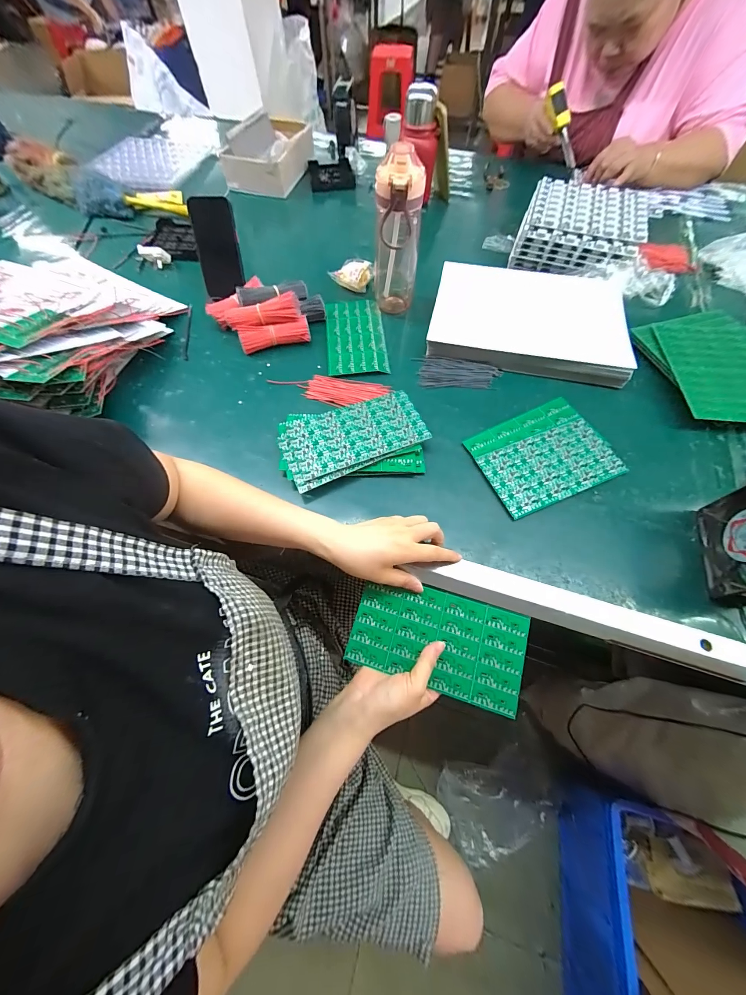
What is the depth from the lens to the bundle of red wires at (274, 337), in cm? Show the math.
Opposite edges: (239, 342), (309, 327)
Actual size across the line of sight: about 12.5 cm
Size in pixels = sqrt((309 - 239)^2 + (342 - 327)^2) = 72 px
Focal length: about 330 px
Distance from the camera = focal length * actual size / size in pixels = 330 * 12.5 / 72 = 57.3 cm
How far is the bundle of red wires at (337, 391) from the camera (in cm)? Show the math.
Opposite edges: (267, 382), (379, 397)
Actual size across the line of sight: about 18.5 cm
Size in pixels = sqrt((379 - 267)^2 + (397 - 382)^2) = 113 px
Distance from the camera = focal length * actual size / size in pixels = 330 * 18.5 / 113 = 54.0 cm
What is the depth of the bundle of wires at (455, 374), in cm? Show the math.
Opposite edges: (418, 368), (501, 375)
Actual size across the line of sight: about 14.0 cm
Size in pixels = sqrt((501 - 418)^2 + (375 - 368)^2) = 83 px
Distance from the camera = focal length * actual size / size in pixels = 330 * 14.0 / 83 = 55.7 cm
